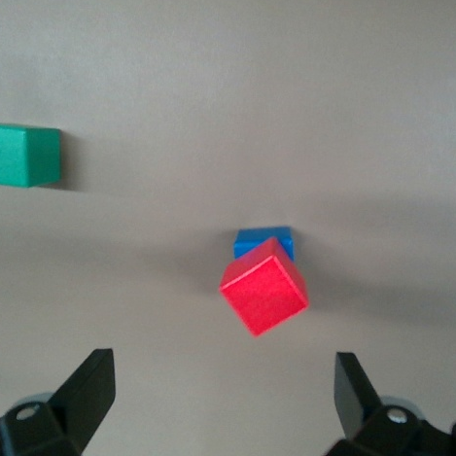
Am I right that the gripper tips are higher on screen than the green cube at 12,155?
no
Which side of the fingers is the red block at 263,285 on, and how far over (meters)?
0.019 meters right
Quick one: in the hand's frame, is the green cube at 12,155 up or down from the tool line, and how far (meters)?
0.099 meters up
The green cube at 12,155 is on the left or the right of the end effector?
left
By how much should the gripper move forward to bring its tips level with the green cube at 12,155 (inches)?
~6.2 inches
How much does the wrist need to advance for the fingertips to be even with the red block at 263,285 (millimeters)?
~106 millimeters
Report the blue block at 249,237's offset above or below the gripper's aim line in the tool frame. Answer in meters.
0.028 meters up
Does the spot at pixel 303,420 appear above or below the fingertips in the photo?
below
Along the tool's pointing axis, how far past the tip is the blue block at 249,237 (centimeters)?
~17.4 centimeters
